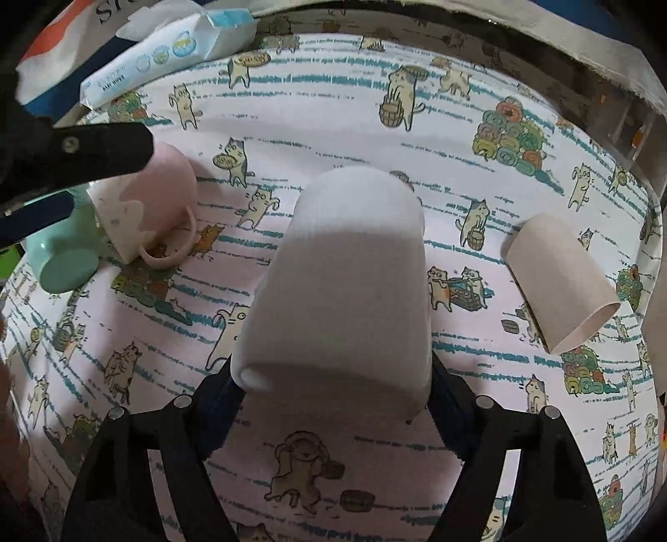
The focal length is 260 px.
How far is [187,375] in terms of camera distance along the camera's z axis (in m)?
0.127

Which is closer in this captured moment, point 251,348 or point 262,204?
point 251,348

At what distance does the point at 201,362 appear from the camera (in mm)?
134

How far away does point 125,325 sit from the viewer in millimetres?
142

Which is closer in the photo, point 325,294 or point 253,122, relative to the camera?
point 325,294

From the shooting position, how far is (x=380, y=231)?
107 millimetres

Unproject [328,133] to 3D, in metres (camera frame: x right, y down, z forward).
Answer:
(-0.004, -0.119, 0.181)

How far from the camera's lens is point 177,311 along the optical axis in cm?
15.5

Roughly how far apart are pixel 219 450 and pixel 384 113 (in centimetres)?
24.4

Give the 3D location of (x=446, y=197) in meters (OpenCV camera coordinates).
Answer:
(0.099, -0.074, 0.202)

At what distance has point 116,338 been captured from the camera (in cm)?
13.4

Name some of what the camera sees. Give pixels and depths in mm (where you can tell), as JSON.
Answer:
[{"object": "white mug", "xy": [345, 284], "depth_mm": 91}, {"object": "beige cup", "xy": [558, 284]}]

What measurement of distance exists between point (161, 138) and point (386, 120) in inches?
9.06

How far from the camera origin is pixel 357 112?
165mm

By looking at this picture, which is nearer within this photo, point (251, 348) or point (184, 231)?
point (251, 348)

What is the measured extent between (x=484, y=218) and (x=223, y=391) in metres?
0.240

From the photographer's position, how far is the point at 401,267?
3.90 inches

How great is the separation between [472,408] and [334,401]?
1.84 inches
